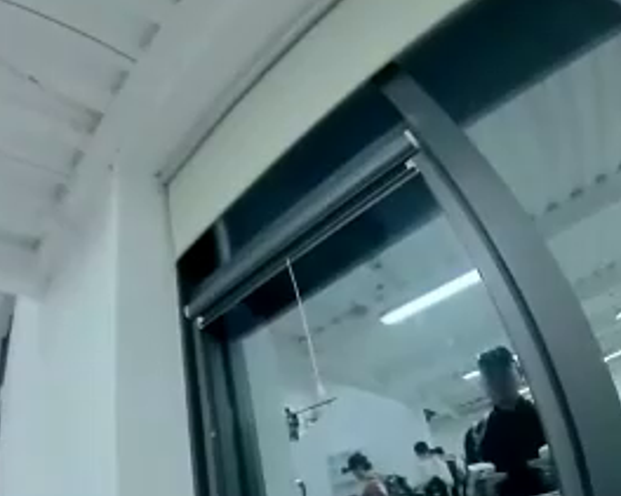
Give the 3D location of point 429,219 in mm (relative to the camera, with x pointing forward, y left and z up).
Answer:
(958, -297, 77)

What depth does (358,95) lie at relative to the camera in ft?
3.32

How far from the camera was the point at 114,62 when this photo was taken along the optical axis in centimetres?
143.4

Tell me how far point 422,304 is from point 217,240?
690 mm

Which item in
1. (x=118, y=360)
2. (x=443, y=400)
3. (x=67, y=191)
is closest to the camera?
(x=443, y=400)

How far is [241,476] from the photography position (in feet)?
2.83

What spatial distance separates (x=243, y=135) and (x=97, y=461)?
3.794 feet

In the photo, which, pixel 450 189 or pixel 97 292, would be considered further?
pixel 97 292

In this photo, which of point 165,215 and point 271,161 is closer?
point 271,161

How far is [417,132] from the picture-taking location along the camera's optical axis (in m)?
0.87

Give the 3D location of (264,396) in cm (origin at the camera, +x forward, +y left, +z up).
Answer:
(103.5, 12.6, -45.2)

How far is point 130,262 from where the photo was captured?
1.12 metres

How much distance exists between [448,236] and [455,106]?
16.83 inches

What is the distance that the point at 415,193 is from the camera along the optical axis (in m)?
0.91

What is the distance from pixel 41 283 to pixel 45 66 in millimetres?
1254

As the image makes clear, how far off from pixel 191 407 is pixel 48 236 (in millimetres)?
1584

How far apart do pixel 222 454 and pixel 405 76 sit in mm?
1128

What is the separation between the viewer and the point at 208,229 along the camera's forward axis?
1199 millimetres

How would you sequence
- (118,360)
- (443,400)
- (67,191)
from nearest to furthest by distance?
(443,400), (118,360), (67,191)

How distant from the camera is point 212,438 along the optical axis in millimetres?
879

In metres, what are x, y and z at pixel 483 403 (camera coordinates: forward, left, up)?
(0.679, -0.364, -0.281)

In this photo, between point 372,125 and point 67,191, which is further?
point 67,191

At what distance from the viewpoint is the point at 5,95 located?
1.27 meters
